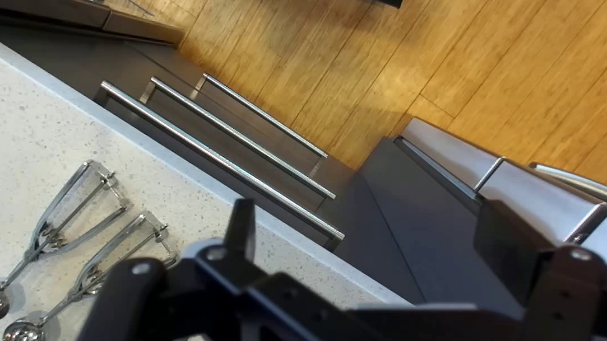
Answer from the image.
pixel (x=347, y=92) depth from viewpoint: 128.7 centimeters.
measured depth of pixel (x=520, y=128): 130.1 centimeters.
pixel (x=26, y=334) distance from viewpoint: 41.6 centimeters.
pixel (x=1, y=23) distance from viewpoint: 50.7 centimeters.
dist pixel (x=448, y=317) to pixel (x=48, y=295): 47.3 centimeters.
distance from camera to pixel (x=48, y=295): 43.7 centimeters.
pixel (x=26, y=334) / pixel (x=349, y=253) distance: 38.9 centimeters.
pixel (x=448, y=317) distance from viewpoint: 9.6 centimeters.
